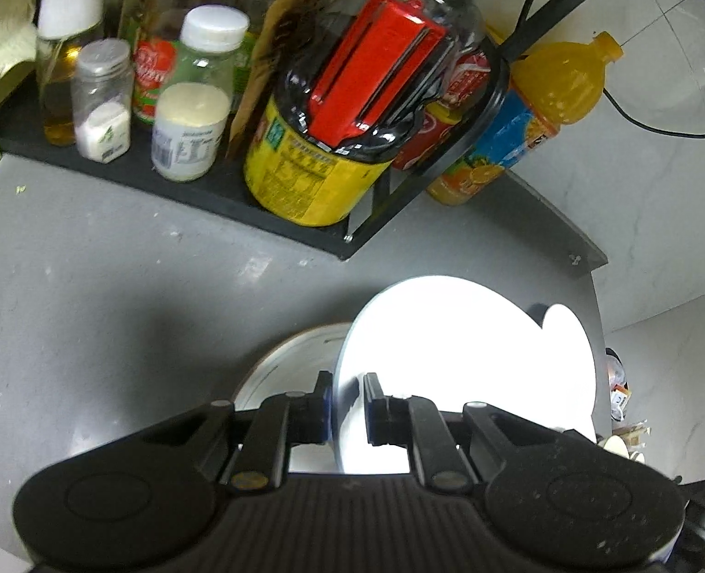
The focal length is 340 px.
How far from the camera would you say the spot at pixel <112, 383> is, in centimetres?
about 16.8 centimetres
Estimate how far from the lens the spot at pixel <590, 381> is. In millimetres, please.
about 395 millimetres
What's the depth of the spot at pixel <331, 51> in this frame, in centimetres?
about 15.3 centimetres
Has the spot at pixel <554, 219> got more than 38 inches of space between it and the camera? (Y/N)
N
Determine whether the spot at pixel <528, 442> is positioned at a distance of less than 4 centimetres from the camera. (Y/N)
N
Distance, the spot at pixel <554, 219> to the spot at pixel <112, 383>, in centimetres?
about 60.0 centimetres
